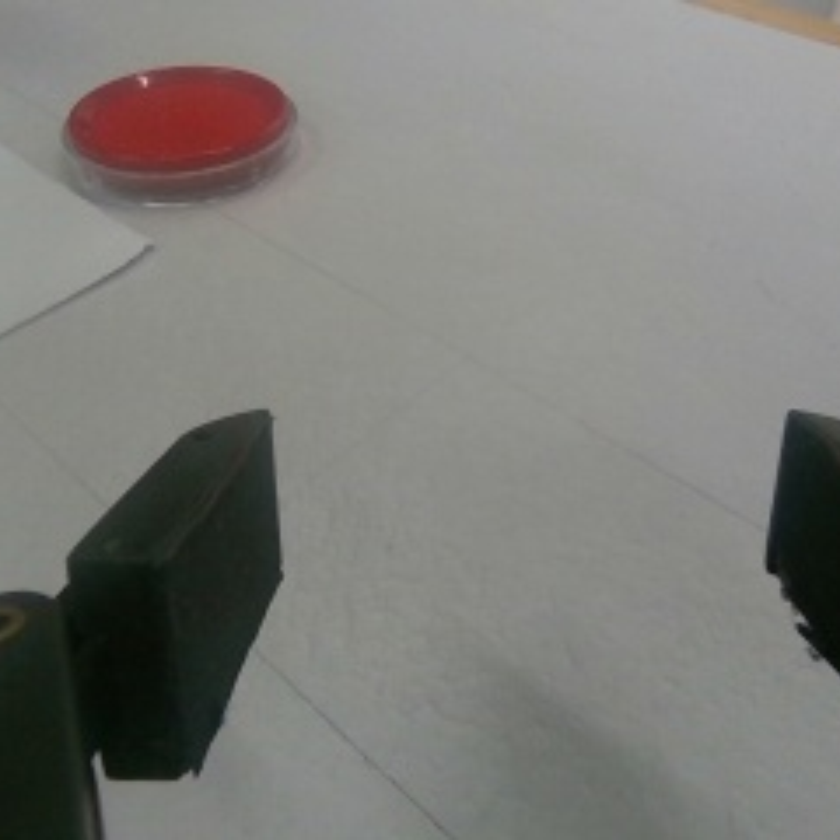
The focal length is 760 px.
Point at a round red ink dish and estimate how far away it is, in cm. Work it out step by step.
Position in the image: (176, 134)
Endpoints: (64, 134), (292, 134)
Apparent span = 292 - 64 = 228 px
Actual span ≈ 7.5 cm
Depth = focal length * actual span / apparent span = 760 * 7.5 / 228 = 25.0 cm
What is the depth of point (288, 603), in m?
0.152
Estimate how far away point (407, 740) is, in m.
0.135
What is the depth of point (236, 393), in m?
0.192
